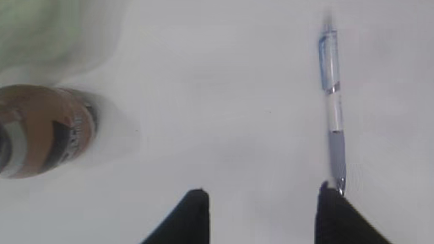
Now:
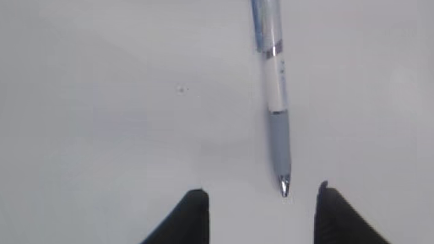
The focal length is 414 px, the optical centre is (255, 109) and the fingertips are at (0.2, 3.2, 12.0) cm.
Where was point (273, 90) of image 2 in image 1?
[333, 115]
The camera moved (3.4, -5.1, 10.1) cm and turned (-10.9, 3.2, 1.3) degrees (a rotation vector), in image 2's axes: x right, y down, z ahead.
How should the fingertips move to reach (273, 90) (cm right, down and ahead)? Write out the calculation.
In image 1: (333, 115)
Lens distortion: small
Corrected for the turn = (333, 115) rotated by (10.9, -3.2, -1.3) degrees = (309, 34)
Disparity in y = 34 - 90 = -56 px
Pixels from centre = 34 - 109 = -75 px
Depth = (focal length * move down - pixels from centre * move ahead) / disparity = (414 * (-5.1) - (-75) * 10.1) / (-56) = (-2111.4 - (-757.5)) / (-56) = -1353.9 / (-56) = 24.2 cm
Right of the camera = (x - centre x) * depth / focal length = (273 - 255) * 24.2 / 414 = 1.1 cm
Down from the camera = (y - centre y) * depth / focal length = (90 - 109) * 24.2 / 414 = -1.1 cm
From the fingertips = (right, down, depth) - fingertips = (1.1, -1.1, 24.2) - (0.2, 3.2, 12.0) = (0.9, -4.3, 12.2) cm
If I closed now, would that point be between the fingertips? no
